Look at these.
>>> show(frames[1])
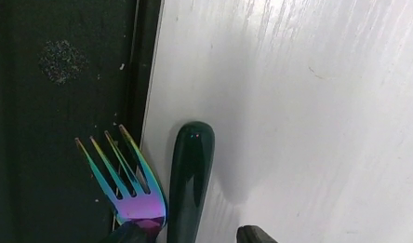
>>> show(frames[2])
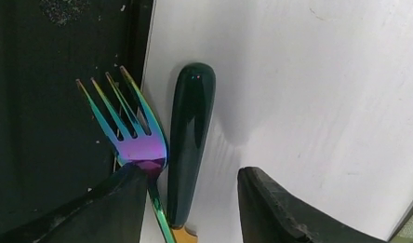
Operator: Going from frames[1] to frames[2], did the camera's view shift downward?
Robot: Yes
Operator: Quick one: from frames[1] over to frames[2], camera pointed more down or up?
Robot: Down
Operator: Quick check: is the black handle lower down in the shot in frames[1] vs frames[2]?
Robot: Yes
